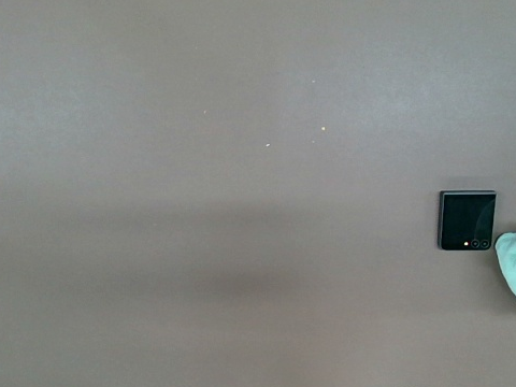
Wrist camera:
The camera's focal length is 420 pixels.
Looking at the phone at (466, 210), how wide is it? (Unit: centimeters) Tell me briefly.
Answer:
The span of the phone at (466, 210) from edge to edge is 7.4 centimeters.
